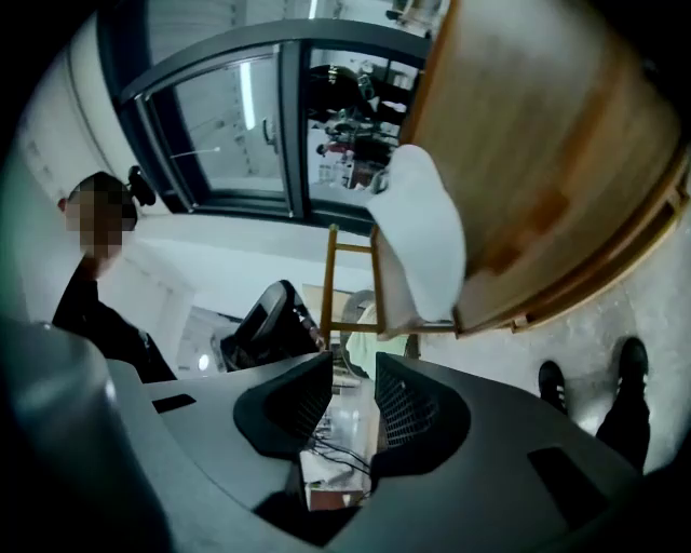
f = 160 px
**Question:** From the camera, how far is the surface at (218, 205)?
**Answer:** about 859mm

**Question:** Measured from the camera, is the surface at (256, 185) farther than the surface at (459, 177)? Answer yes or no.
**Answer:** yes

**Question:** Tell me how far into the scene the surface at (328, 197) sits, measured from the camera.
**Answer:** about 1082mm

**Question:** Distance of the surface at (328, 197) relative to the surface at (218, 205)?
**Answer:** about 762mm

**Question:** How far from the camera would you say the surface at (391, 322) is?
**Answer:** about 304mm

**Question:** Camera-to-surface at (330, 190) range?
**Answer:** about 1132mm

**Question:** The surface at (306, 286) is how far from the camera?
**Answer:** about 1174mm

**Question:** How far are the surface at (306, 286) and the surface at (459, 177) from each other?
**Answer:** about 1140mm

